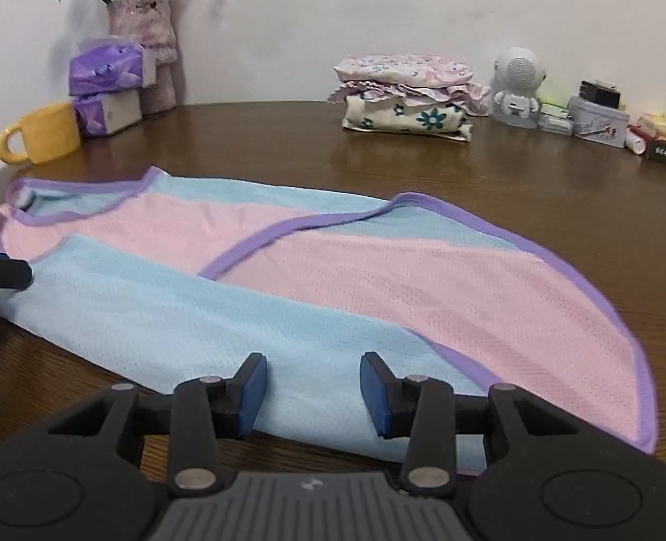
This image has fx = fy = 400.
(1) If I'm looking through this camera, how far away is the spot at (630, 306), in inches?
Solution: Approximately 8 in.
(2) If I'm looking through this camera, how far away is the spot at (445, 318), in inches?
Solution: Approximately 8 in.
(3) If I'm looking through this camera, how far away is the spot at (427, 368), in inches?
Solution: Approximately 7 in.
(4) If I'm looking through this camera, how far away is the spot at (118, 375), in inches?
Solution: Approximately 7 in.
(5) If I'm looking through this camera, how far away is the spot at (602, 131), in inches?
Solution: Approximately 21 in.
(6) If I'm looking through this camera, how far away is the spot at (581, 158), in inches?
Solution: Approximately 18 in.
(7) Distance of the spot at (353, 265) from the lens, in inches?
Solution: 10 in.
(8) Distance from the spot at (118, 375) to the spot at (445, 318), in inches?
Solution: Just about 7 in.
